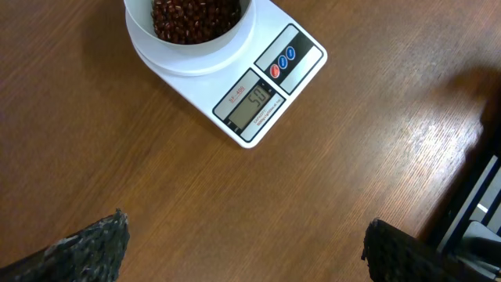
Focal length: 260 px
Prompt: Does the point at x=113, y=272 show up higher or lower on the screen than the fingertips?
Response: Lower.

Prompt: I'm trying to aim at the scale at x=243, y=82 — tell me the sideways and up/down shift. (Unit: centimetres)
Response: Left: 0.9 cm / up: 0.5 cm.

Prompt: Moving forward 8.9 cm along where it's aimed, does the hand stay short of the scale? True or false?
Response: True.

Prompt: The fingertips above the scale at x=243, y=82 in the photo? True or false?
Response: False.

